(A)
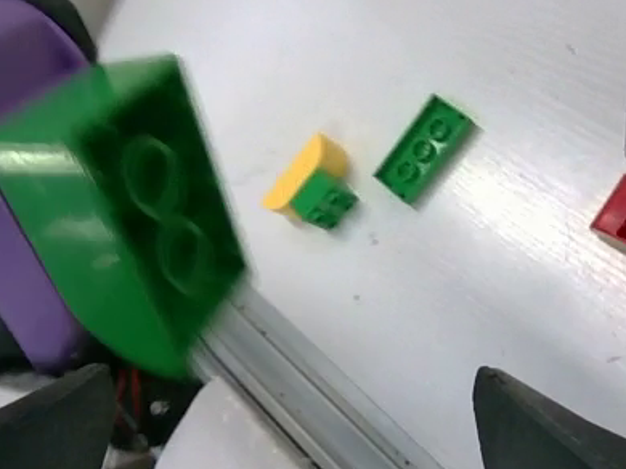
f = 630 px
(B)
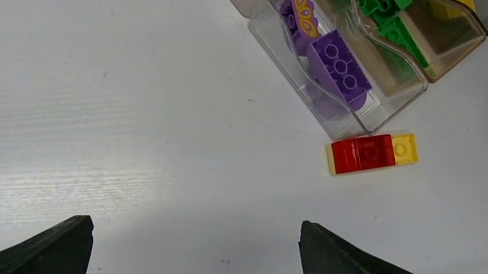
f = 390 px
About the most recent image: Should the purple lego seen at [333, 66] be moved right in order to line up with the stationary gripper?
No.
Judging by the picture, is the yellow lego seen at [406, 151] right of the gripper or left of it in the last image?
Right.
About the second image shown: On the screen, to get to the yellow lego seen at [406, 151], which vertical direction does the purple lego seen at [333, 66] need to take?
Down.
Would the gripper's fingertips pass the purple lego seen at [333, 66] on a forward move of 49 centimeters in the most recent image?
Yes.
